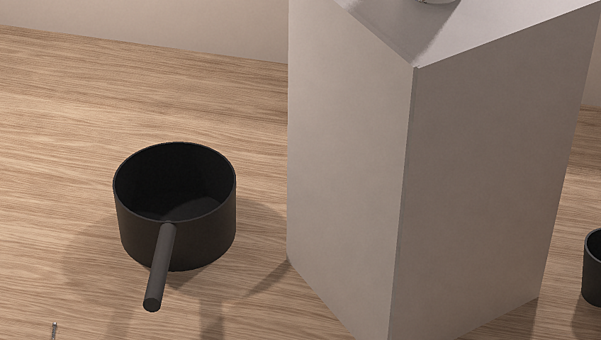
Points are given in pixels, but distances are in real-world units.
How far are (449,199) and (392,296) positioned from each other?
14.3cm

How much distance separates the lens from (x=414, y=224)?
1.30 m

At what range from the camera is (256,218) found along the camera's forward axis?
1.67 meters

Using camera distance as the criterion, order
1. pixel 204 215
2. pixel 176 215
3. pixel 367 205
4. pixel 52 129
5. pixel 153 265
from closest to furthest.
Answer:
1. pixel 367 205
2. pixel 153 265
3. pixel 204 215
4. pixel 176 215
5. pixel 52 129

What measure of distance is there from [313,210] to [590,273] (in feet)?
1.23

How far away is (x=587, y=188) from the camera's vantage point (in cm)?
173.0

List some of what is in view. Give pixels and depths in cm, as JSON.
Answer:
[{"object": "pot", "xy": [174, 196], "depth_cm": 169.5}]

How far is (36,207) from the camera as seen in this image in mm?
1679

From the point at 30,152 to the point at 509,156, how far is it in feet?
2.61

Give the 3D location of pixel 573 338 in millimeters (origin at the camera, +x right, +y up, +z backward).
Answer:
(357, -220, -1504)

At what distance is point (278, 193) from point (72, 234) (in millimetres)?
306

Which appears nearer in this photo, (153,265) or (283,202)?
(153,265)

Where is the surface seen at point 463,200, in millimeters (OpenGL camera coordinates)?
(187, -36, -1326)

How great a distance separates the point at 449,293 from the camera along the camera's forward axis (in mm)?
1427

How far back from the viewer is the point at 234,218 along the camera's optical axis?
1.61 meters

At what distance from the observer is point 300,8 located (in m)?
1.31

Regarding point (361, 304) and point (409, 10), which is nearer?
point (409, 10)

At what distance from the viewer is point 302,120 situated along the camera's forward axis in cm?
140.8
